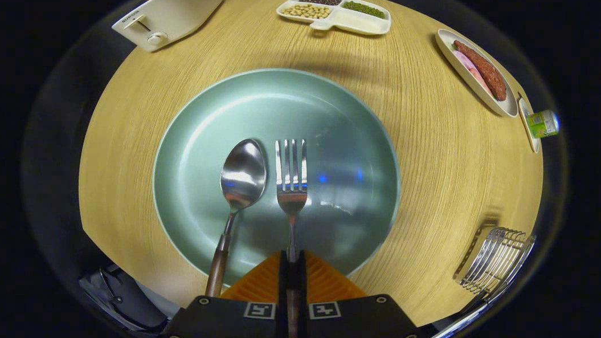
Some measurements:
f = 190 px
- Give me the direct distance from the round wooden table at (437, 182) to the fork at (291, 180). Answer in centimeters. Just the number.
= 15.3
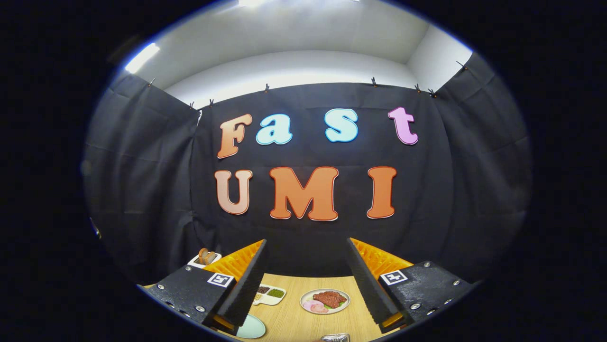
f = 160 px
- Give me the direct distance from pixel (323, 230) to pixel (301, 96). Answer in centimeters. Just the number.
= 92.1
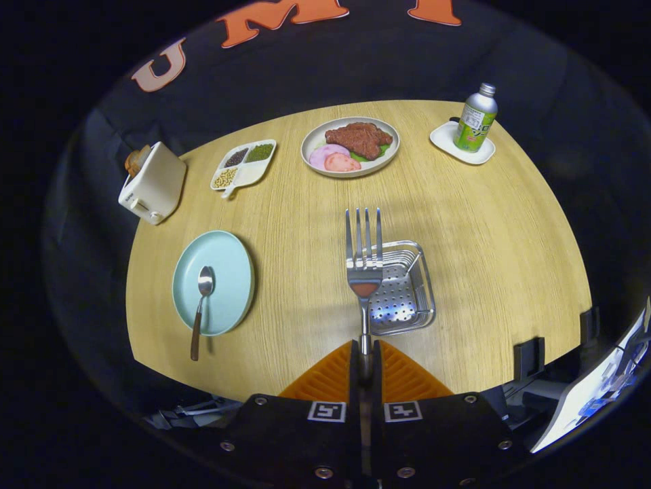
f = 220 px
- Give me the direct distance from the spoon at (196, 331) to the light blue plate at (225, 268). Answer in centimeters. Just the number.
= 14.4
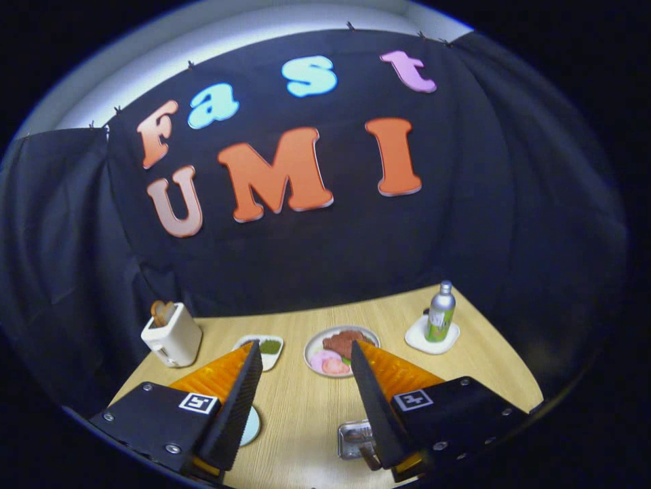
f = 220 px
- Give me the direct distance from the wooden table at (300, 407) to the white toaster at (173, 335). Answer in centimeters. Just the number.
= 43.2
